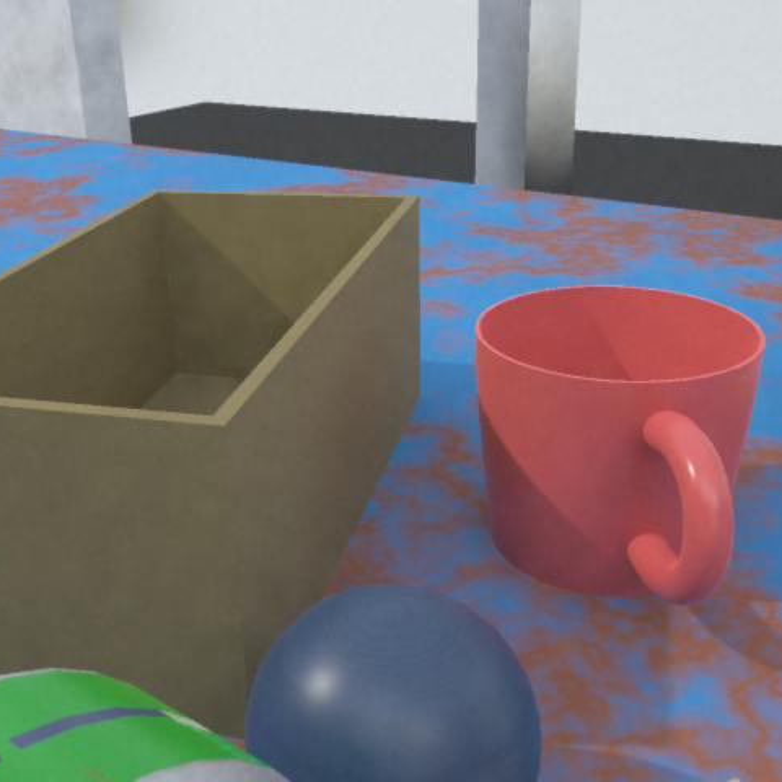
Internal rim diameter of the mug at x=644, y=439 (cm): 7.0
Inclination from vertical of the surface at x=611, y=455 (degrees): 4
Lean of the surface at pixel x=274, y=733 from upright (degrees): 26
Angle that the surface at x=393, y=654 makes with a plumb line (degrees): 67
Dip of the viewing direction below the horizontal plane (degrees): 24
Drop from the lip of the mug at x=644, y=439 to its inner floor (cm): 5.6
